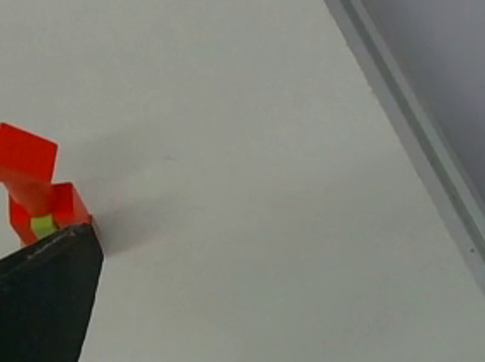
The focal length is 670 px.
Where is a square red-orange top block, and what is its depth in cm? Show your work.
Position in the image: (11, 153)
Opposite edges: (11, 180), (13, 126)
Size in pixels = √((13 - 11)² + (180 - 126)²) = 54 px
Actual size ≈ 3.0 cm
Distance = focal length · actual size / size in pixels = 670 · 3.0 / 54 = 37.2 cm
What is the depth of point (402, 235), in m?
0.50
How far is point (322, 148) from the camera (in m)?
0.53
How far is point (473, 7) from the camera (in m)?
0.50
